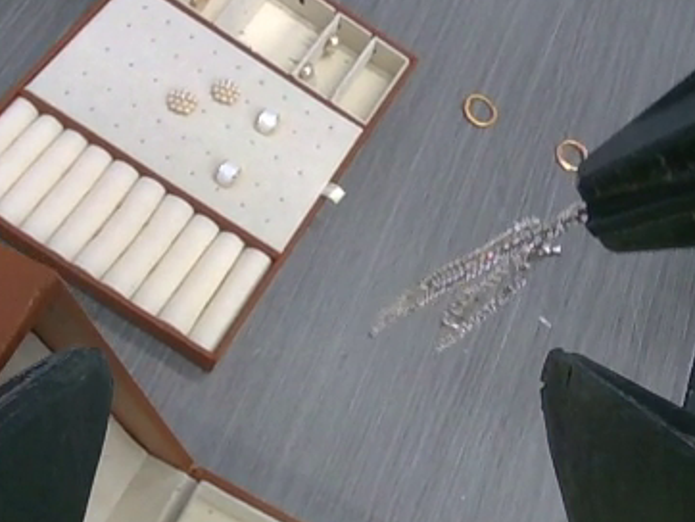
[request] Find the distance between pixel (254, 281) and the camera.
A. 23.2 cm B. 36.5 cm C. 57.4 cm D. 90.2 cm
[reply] B
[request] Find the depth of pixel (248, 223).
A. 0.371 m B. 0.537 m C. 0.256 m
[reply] A
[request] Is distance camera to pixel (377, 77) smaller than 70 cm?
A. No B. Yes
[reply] B
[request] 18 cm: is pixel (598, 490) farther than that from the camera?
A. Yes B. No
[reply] B
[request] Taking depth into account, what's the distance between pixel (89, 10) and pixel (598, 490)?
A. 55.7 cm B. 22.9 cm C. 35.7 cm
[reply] C
